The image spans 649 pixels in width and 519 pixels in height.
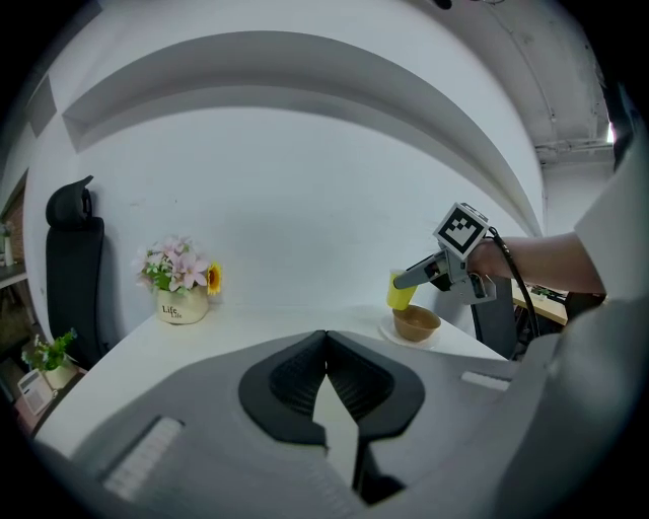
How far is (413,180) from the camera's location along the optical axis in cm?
45.8

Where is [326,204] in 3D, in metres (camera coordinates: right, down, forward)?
(0.003, -0.147, 0.405)

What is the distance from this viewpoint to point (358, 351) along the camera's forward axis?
0.077 metres

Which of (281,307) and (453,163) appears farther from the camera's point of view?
(453,163)

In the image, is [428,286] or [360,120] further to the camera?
[428,286]

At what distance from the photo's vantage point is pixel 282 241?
1.297 feet

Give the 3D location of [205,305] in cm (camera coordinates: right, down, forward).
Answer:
(-29.8, 11.9, 31.5)

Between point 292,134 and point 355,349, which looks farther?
point 292,134

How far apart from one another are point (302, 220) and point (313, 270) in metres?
0.141

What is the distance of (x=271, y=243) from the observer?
39.0 centimetres

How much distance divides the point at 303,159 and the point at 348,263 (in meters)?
0.318

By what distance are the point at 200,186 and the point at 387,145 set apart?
0.572m

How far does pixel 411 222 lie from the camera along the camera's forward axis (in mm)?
483

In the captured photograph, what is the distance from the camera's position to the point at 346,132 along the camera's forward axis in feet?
1.238

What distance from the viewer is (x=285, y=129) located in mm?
338

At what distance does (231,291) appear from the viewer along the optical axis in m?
0.383

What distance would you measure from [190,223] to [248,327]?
1.030 ft

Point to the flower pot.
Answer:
(184, 306)
